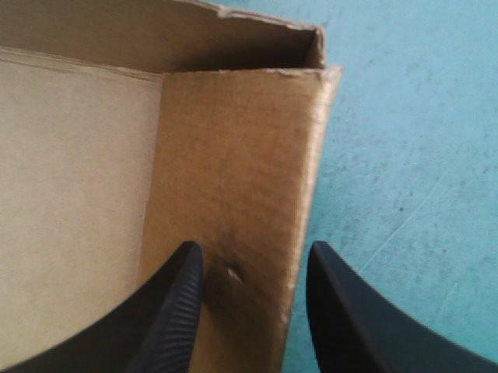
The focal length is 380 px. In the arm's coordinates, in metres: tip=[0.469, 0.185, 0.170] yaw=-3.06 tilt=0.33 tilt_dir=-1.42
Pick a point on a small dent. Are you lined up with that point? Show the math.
Small dent: at (232, 273)
Going straight down, the gripper lands at: (252, 269)
Offset right in the image ≈ -0.006 m
Offset up in the image ≈ 0.000 m
Image right, in the arm's axes = (cos(yaw), sin(yaw)) = (cos(-3.06), sin(-3.06)) = (-0.997, -0.082)
Image up, in the arm's axes = (-sin(yaw), cos(yaw)) = (0.082, -0.997)
Move = offset right × image right + offset up × image up = -0.006 × (-0.997, -0.082) + 0.000 × (0.082, -0.997) = (0.006, 0.000) m
Target = tip + move = (0.469, 0.185) + (0.006, 0.000) = (0.475, 0.185) m
Length of the move = √(0.006² + 0.000²) = 0.006 m
Lined up (within 0.02 m)? 0.006 < 0.02, so yes
